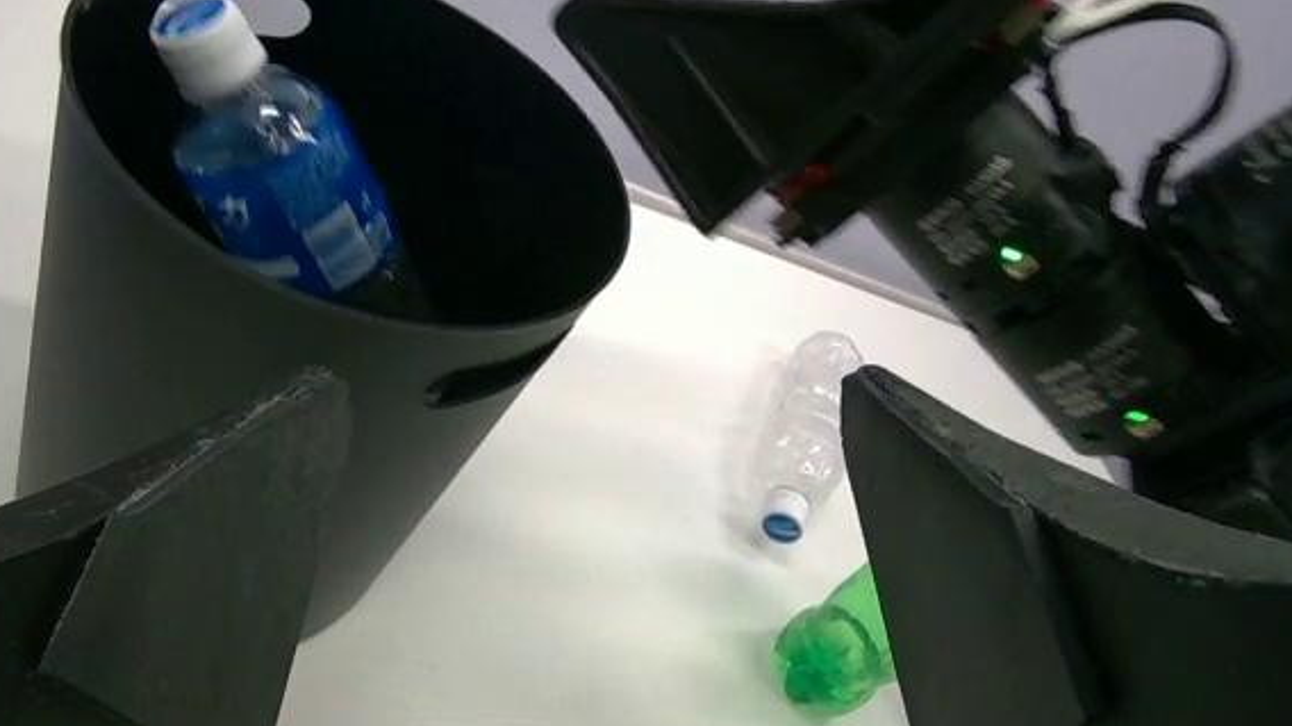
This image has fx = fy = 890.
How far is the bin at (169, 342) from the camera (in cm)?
26.8
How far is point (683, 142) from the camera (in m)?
0.243
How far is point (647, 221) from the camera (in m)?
0.822
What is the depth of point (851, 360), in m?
0.716
